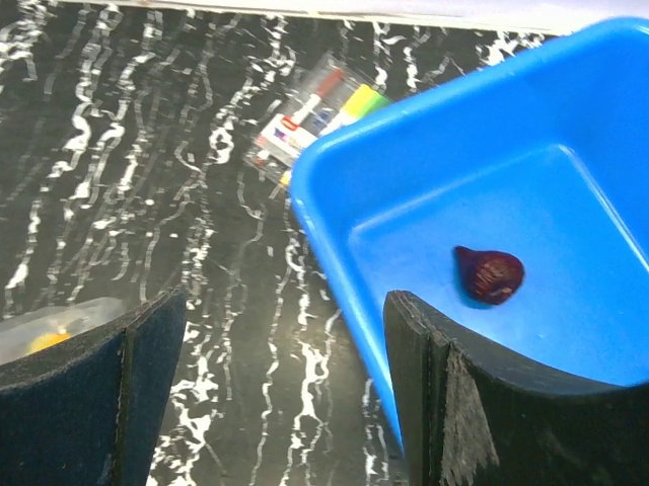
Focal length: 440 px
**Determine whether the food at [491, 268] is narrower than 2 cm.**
No.

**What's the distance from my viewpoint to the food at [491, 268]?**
36.0 cm.

